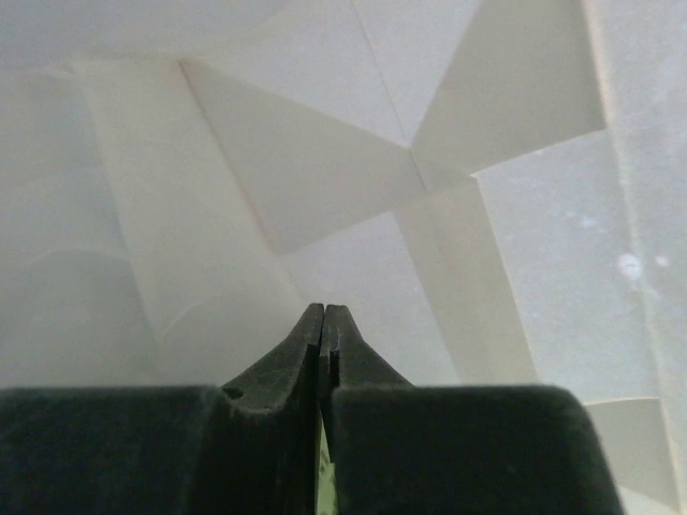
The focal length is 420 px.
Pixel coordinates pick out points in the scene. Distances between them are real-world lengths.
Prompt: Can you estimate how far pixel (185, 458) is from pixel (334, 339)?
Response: Approximately 8 centimetres.

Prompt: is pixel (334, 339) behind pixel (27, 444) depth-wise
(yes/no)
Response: Yes.

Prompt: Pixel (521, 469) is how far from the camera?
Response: That's 3 centimetres.

